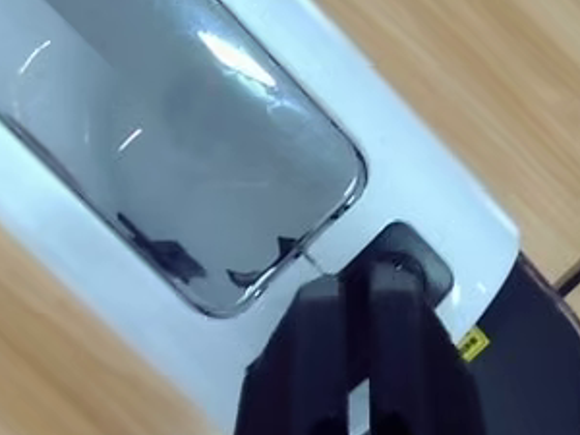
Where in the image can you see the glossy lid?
(97, 89)

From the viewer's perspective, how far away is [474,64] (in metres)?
0.353

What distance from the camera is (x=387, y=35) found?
0.355 m

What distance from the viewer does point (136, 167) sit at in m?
0.128

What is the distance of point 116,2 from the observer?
12.9 centimetres

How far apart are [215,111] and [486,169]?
0.846 feet

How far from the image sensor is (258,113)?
0.416 ft

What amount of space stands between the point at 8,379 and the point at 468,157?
0.300 metres

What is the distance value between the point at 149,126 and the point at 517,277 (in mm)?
117

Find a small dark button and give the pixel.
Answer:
[412, 265]

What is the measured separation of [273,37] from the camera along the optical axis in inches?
5.18

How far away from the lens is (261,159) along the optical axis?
0.126 meters

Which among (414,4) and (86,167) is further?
(414,4)

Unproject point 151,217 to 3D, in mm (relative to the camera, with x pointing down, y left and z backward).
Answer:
(0, 29, -128)

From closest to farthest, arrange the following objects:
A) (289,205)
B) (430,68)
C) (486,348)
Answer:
(289,205) → (486,348) → (430,68)

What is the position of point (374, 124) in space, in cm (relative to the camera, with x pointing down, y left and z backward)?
(-2.0, -1.9, -13.0)

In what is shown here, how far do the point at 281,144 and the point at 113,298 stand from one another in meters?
0.052

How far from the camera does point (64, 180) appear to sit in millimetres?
131

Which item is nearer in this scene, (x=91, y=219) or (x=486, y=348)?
(x=91, y=219)
